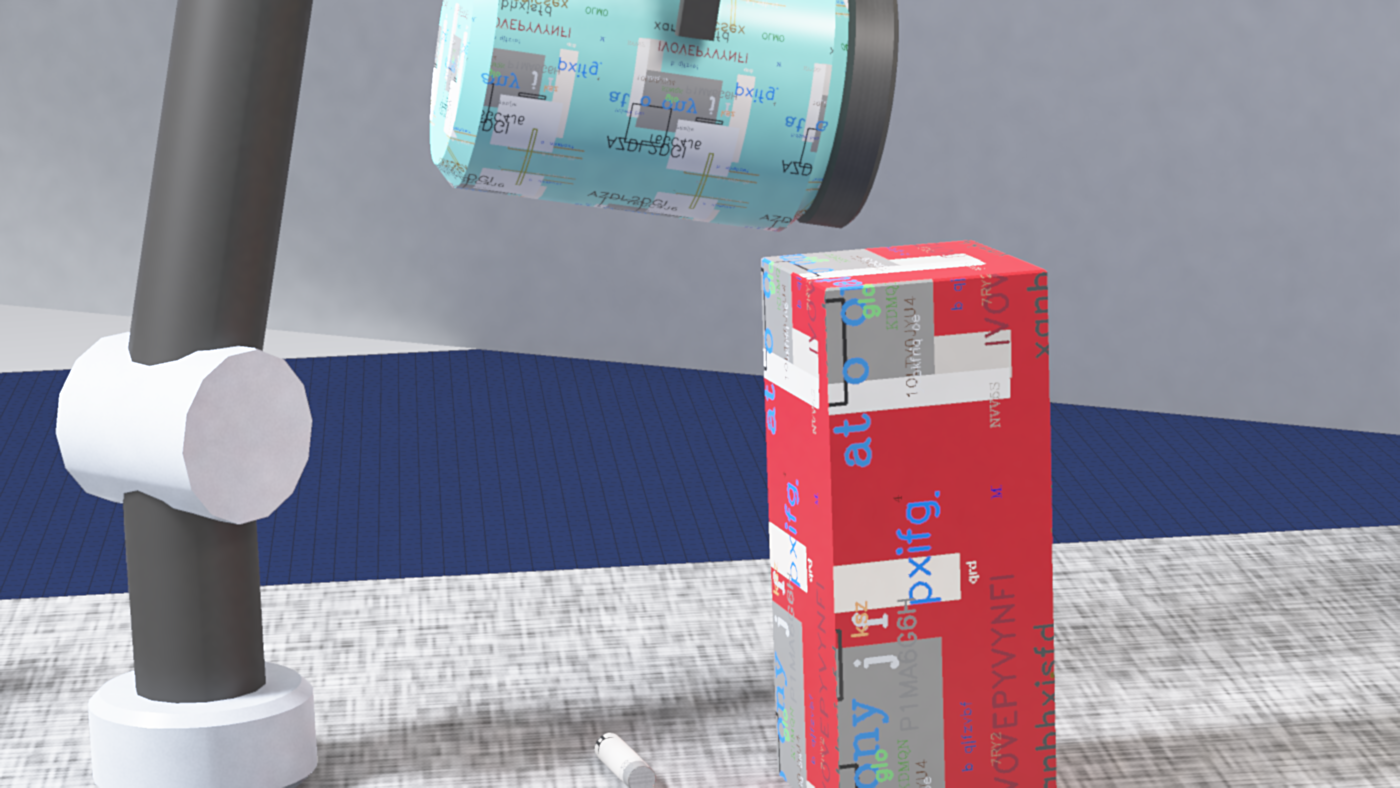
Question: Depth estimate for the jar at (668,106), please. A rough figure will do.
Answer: 1.1 meters

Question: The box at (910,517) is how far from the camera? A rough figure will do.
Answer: 1.3 meters

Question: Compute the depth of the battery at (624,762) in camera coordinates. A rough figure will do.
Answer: 1.4 meters

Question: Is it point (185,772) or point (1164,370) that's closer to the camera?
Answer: point (185,772)

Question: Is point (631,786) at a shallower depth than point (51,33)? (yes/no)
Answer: yes

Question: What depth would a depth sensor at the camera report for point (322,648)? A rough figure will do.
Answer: 1.6 meters

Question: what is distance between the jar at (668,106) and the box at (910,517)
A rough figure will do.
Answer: 0.3 meters

